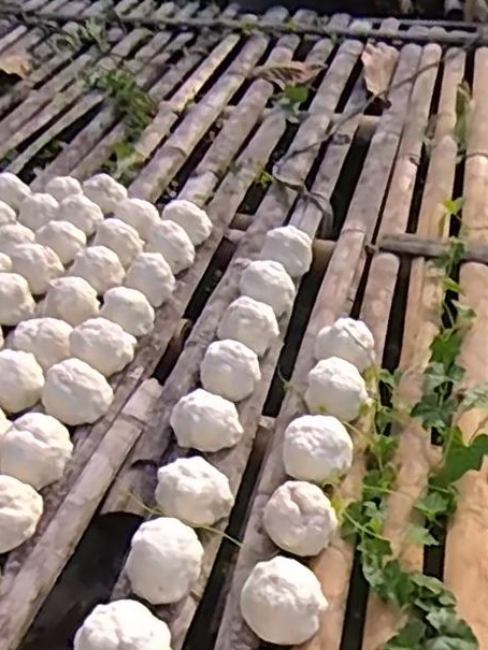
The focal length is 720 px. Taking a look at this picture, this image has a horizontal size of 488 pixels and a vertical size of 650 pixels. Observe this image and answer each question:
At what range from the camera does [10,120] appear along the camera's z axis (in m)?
1.463

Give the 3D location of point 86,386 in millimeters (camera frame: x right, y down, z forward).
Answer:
(-172, 67, 779)

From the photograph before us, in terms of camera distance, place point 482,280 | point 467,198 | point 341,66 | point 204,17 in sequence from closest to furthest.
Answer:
point 482,280, point 467,198, point 341,66, point 204,17

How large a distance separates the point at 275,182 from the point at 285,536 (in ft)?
2.329

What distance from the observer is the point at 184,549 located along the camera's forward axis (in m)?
0.610

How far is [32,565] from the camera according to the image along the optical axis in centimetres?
65.3

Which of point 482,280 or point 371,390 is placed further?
point 482,280

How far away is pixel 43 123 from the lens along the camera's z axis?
1455 mm

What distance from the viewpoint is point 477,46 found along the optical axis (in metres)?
1.598

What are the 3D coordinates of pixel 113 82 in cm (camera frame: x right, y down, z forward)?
(-27.5, -50.9, 154.2)

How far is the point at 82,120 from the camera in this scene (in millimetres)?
1460

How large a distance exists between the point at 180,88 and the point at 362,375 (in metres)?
0.935

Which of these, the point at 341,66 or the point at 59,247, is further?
the point at 341,66

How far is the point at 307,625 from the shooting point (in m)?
0.577

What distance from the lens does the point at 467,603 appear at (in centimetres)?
61.0

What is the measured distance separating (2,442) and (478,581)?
0.480 m

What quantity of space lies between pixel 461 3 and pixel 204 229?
3.547 feet

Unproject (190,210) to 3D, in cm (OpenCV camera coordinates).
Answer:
(-7.8, -16.7, 106.0)

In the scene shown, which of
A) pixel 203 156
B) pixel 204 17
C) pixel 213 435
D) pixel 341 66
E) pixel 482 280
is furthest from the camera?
pixel 204 17

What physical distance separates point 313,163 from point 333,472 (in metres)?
0.701

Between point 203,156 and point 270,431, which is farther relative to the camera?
point 203,156

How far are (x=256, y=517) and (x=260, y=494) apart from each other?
2.5cm

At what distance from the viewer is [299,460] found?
0.701 metres
